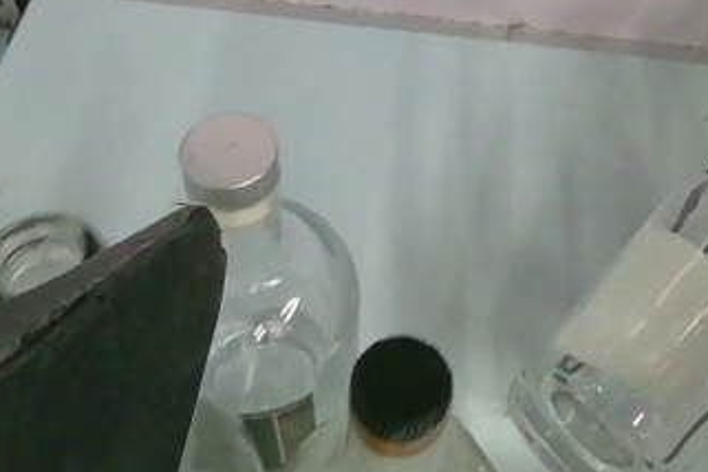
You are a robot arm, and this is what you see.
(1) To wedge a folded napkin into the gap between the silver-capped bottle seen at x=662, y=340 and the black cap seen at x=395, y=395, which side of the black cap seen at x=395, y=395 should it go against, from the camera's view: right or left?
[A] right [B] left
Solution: A
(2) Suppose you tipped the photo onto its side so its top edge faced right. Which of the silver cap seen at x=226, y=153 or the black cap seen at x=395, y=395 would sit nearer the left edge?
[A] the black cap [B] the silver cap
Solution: A
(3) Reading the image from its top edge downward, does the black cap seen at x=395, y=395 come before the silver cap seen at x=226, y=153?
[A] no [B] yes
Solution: A
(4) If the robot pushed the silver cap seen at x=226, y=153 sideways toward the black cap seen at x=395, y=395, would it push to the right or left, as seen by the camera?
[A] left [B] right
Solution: B
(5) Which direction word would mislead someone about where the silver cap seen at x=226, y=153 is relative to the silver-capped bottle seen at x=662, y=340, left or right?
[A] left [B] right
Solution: B
